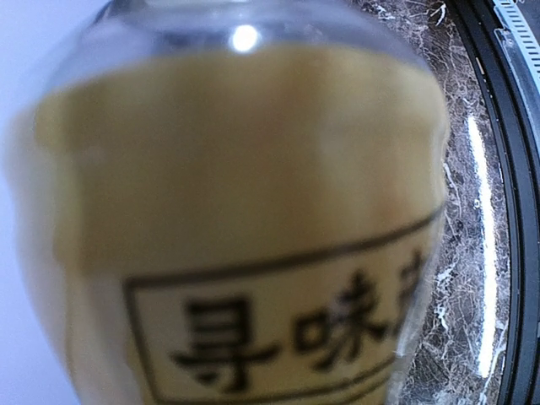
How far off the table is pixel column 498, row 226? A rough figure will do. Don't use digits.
Zero centimetres
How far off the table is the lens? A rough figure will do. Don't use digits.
Thirty-five centimetres
